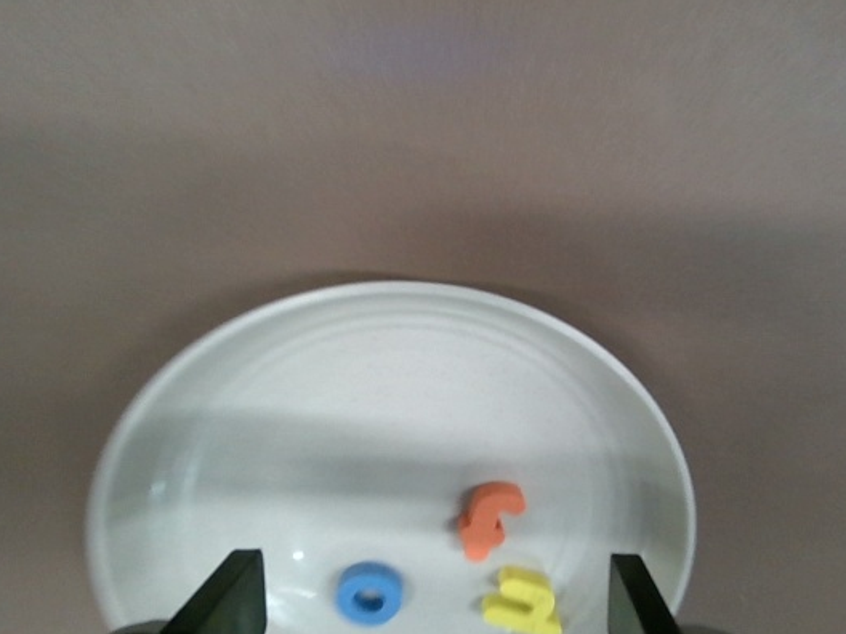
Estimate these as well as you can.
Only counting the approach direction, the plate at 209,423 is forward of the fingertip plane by 0.041 meters.
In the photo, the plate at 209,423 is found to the left of the gripper.
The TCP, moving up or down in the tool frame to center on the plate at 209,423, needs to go 0.030 meters up.
